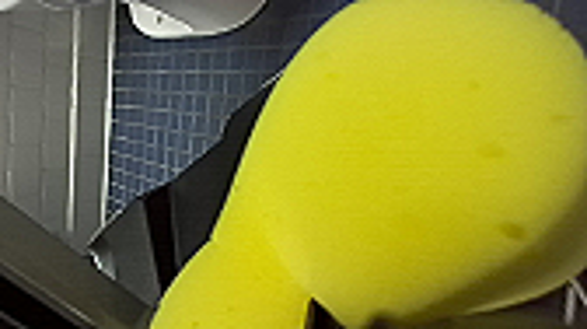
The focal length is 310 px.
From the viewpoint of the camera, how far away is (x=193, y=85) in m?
0.772

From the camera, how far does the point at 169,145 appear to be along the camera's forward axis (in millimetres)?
839

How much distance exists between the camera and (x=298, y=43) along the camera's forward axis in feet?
1.983

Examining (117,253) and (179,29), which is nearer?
(117,253)

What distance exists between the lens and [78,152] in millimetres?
958

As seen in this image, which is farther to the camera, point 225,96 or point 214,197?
point 225,96

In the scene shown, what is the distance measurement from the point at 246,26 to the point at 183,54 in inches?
8.43

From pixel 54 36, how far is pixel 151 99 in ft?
1.093

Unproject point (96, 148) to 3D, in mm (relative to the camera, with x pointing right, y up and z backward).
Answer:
(-617, 60, -992)

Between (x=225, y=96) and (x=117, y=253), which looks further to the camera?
(x=225, y=96)

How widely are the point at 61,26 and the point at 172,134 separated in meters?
0.472

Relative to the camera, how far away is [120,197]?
3.243 ft

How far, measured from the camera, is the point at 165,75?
32.72 inches

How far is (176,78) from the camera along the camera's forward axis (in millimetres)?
807

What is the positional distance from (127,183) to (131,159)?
82mm

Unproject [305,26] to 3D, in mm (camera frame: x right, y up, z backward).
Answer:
(40, 274, -592)

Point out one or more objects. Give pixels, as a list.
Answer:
- sponge (410,159)

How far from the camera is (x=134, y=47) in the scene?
90.6cm
